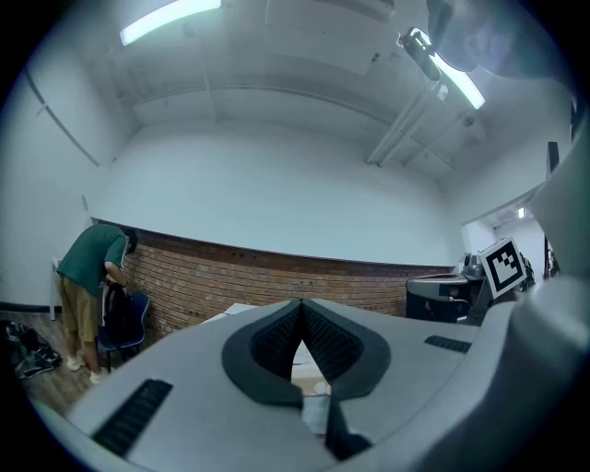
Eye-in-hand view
From the camera, how far is the spot at pixel (220,230)? Answer: 1.12 metres
Give me the direct distance from the spot at pixel (238,247) to the spot at pixel (266,169). Answer: 0.86 metres
Please determine whether the spot at pixel (312,112) is closer to the camera than the spot at pixel (324,254). Yes or no? Answer: no
Give me the depth of the spot at pixel (340,239). Answer: 1.30 metres
Give me the range from the camera to the spot at pixel (223,215). Answer: 1.16 metres
Is it more than 0.78 metres from the camera to the spot at pixel (238,247)? Yes or no? Answer: yes
Please tell me the depth of the spot at pixel (266,169) as seen from the camera. Answer: 1.38 metres
